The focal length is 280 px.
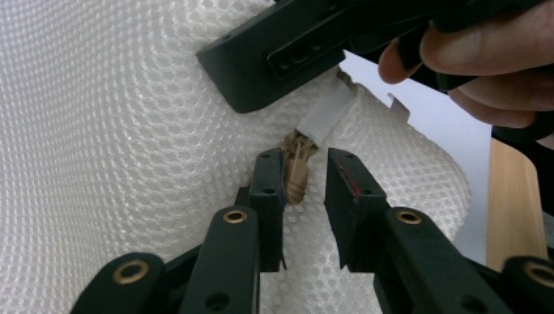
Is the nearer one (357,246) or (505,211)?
(357,246)

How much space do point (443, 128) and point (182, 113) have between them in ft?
0.906

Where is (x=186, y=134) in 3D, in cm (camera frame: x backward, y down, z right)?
(-11.6, -0.9, -3.7)

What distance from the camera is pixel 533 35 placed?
0.236 ft

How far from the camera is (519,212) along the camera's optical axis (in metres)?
0.269

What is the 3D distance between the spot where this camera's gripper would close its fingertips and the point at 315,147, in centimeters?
1.9

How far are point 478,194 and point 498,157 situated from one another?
66 mm

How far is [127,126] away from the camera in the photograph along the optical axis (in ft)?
0.382

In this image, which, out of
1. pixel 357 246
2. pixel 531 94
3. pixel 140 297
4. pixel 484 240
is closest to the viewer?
pixel 140 297

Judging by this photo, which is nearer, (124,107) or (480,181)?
(124,107)

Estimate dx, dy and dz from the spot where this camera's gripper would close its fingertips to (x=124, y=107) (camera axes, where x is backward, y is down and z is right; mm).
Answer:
(-2, -28, -72)

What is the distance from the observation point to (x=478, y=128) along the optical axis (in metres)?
0.307

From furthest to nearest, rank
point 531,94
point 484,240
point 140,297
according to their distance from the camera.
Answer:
1. point 484,240
2. point 531,94
3. point 140,297

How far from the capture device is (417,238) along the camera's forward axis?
0.061 m

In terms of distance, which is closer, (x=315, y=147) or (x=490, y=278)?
(x=490, y=278)

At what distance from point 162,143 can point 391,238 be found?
0.093 meters

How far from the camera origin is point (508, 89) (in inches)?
3.89

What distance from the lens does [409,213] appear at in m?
0.070

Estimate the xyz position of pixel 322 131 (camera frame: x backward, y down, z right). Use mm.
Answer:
(-127, -11, 20)

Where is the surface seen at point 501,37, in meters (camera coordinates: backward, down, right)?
(-0.074, -0.031, 0.059)

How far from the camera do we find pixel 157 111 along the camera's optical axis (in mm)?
114

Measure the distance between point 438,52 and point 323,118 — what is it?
5.3 cm

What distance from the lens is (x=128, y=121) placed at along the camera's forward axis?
0.381 feet

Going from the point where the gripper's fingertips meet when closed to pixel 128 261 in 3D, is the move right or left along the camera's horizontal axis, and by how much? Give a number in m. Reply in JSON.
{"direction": "left", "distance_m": 0.038}

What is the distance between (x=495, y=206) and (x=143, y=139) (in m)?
0.307

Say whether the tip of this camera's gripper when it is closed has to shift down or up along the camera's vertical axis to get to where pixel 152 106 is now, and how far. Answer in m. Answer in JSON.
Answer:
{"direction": "up", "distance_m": 0.028}
